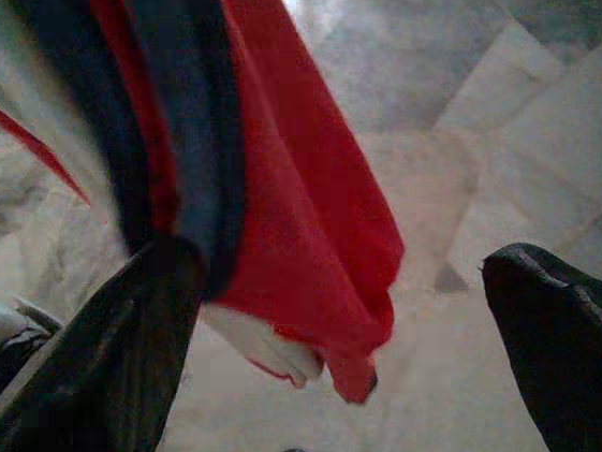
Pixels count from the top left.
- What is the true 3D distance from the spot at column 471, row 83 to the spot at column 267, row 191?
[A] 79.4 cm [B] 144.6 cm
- A
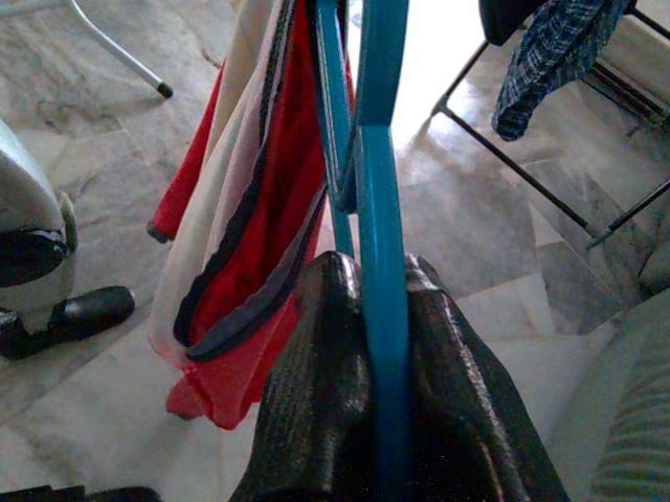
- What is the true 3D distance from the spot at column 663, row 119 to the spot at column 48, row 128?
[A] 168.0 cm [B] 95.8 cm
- A
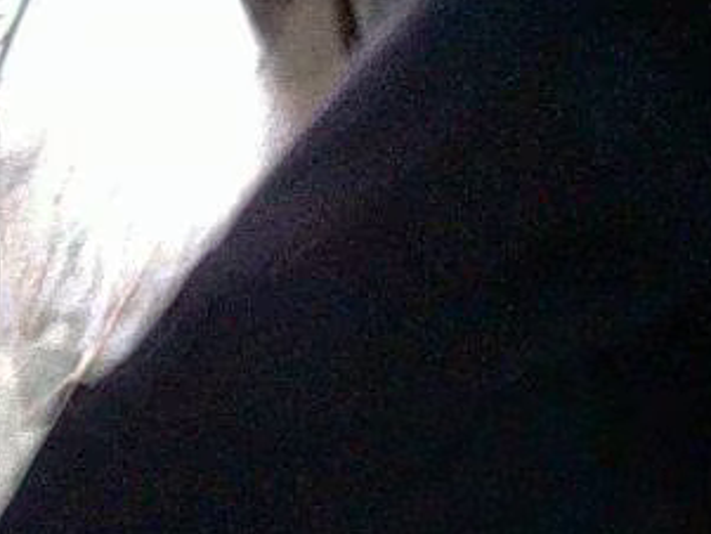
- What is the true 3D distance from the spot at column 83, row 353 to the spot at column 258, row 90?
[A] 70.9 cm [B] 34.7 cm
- B
